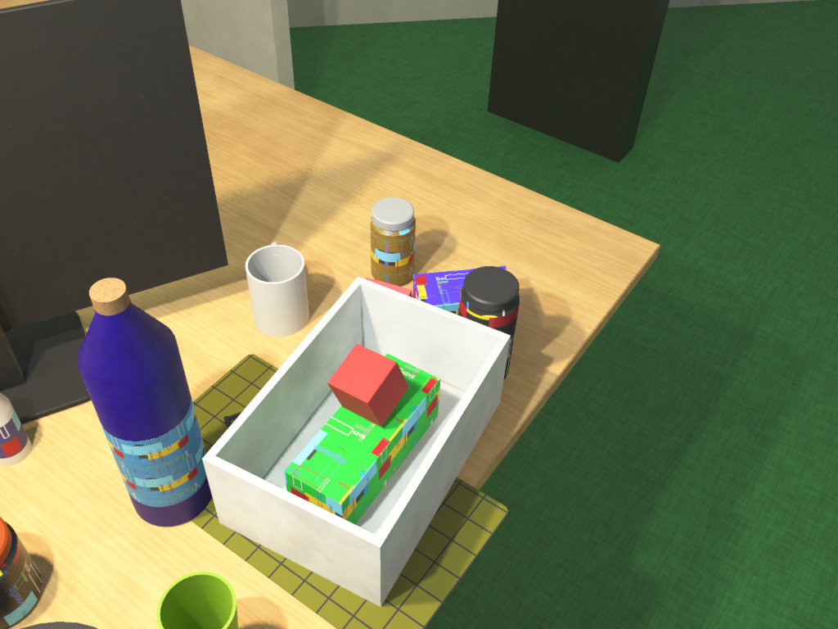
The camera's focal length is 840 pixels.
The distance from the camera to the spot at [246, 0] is 93.3 in.
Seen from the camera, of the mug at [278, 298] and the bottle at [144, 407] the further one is the mug.
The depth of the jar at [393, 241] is 43.8 in.
